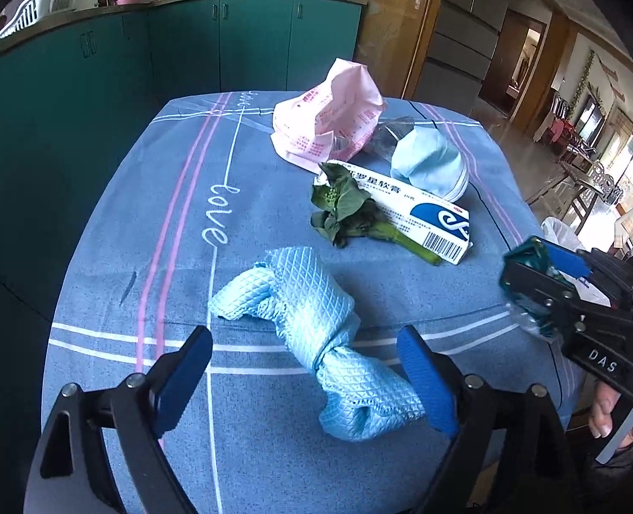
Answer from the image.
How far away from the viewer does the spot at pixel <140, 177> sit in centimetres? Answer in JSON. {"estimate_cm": 21.1}
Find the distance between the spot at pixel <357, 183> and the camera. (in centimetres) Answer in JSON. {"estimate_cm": 19.0}
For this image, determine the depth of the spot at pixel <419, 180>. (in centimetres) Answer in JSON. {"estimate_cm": 20.1}
